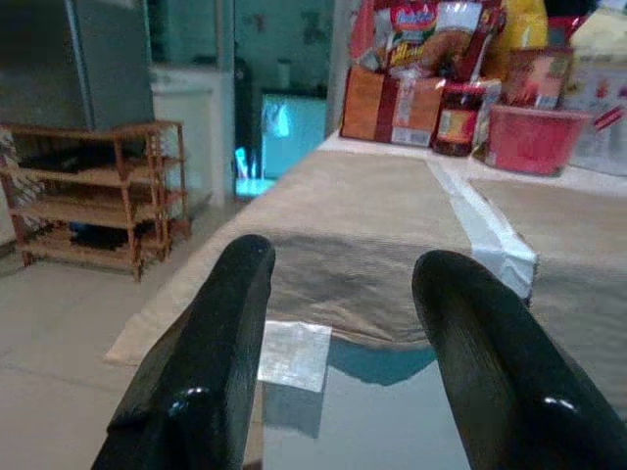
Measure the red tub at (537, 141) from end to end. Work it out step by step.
Actual size ≈ 8.3 cm
Opposite edges: (534, 174), (540, 110)
Size in pixels = √((540 − 534)² + (174 − 110)²) = 64 px
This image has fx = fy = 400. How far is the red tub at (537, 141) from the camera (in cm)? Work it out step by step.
Depth = focal length × actual size / size in pixels = 400 × 8.3 / 64 = 51.9 cm
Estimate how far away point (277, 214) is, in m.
0.312
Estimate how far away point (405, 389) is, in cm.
36.6
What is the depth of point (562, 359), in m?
0.062
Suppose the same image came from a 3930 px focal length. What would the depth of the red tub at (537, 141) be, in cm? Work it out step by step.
Depth = focal length × actual size / size in pixels = 3930 × 8.3 / 64 = 509.7 cm
